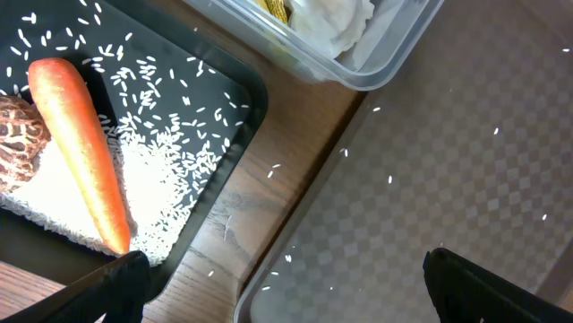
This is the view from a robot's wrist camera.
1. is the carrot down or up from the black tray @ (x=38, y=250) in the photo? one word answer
Up
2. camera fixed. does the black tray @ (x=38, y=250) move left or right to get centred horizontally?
Right
